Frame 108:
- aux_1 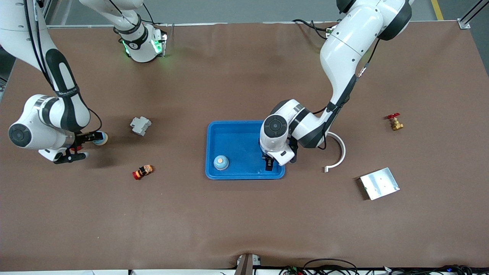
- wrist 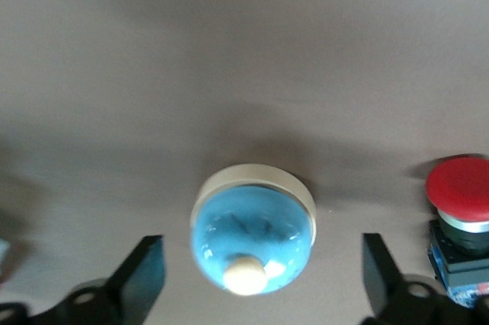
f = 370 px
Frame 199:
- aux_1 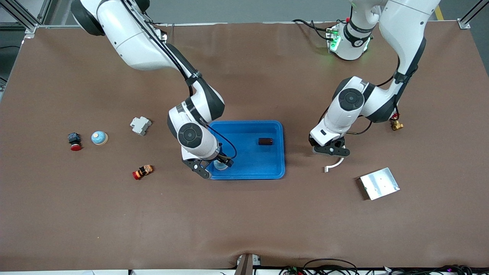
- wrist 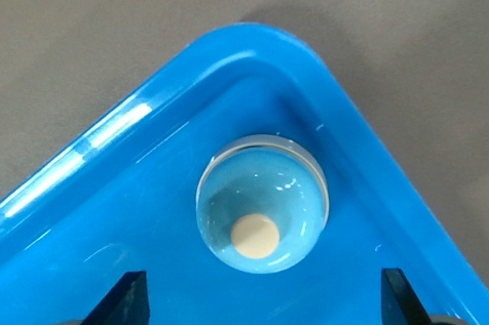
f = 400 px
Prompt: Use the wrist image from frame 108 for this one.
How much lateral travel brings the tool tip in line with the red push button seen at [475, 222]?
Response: Right: 9.0 cm

